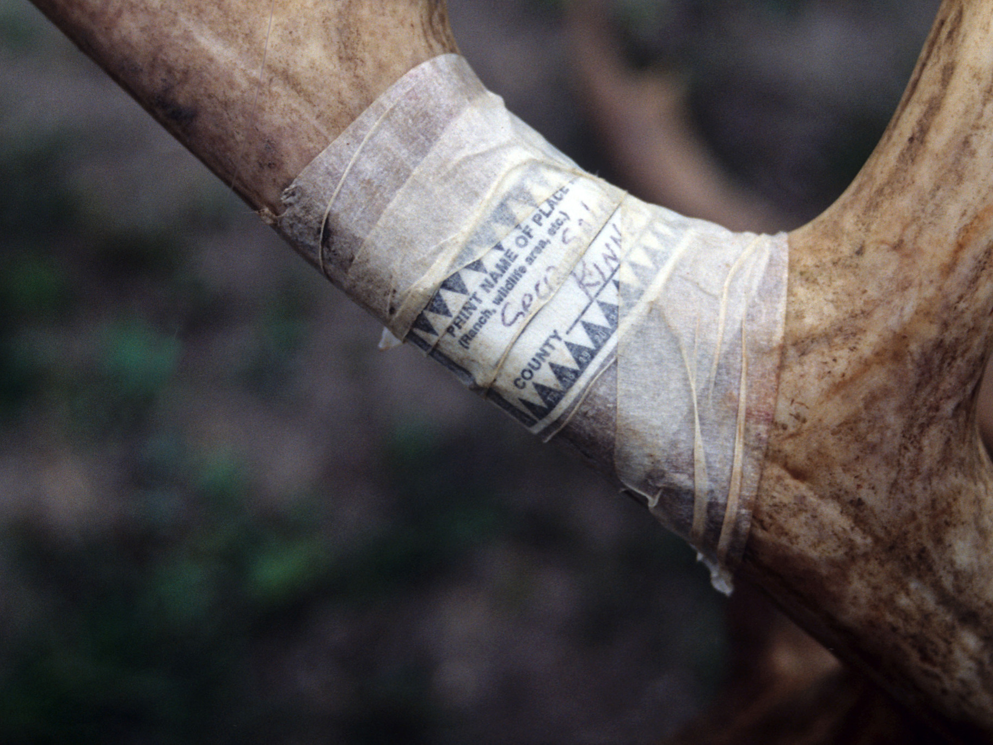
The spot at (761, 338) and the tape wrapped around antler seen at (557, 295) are 31 mm apart.
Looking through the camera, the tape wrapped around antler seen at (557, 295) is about 154 mm away.
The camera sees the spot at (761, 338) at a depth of 159 mm.
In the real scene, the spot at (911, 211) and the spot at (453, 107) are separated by 68 mm, point to point.
